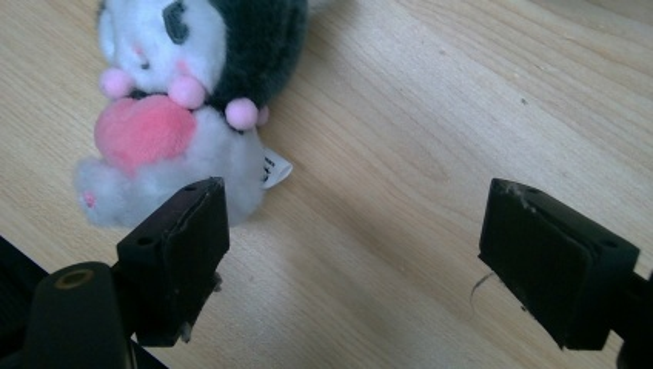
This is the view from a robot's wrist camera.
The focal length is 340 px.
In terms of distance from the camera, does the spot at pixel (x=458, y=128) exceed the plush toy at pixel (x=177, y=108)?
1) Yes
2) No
1
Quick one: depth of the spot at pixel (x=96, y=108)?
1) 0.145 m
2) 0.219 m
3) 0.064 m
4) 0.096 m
1
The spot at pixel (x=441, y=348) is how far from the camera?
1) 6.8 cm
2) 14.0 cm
2
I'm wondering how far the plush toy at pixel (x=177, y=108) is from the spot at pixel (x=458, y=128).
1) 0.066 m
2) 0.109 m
2
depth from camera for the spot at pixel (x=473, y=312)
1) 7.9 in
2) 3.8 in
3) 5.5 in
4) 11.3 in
3
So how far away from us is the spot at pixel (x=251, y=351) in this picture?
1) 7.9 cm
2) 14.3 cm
2
